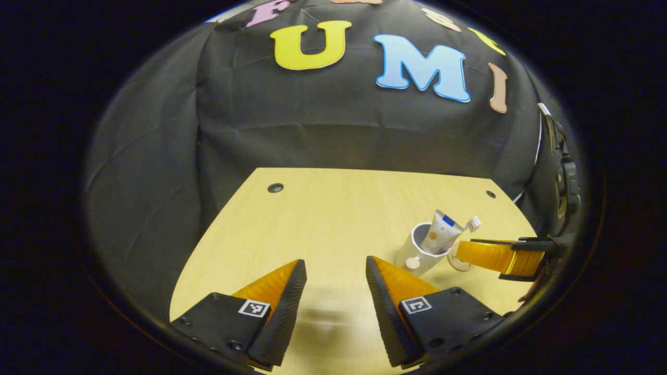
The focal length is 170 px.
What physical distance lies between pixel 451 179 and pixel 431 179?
0.420 feet

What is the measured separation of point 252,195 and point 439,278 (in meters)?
0.633

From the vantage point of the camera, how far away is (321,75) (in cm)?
55.0

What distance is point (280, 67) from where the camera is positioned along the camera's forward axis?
52.3cm

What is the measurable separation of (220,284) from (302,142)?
68.5cm

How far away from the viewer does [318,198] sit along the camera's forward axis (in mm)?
534

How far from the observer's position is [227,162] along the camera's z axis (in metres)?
0.760

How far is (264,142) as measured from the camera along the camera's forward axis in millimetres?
722

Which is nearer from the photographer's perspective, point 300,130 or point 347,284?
point 347,284

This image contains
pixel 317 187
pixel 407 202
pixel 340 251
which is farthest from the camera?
pixel 317 187

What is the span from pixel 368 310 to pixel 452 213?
44.1 cm

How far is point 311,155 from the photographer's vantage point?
0.743 meters

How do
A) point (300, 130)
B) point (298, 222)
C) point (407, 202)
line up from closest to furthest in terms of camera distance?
point (298, 222)
point (407, 202)
point (300, 130)

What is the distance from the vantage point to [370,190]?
0.576m

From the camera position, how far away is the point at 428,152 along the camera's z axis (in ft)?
2.132

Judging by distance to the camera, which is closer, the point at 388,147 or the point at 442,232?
the point at 442,232

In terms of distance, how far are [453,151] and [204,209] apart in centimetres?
140.7

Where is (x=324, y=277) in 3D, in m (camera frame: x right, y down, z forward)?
(-0.019, 0.210, 0.299)

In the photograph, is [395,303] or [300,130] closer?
[395,303]

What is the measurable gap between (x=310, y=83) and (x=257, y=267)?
0.774 metres

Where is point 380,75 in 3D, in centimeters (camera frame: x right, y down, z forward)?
(19.4, -54.1, 51.4)

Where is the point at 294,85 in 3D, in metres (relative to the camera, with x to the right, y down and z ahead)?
(-0.174, -0.521, 0.578)

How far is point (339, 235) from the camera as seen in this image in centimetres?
40.5
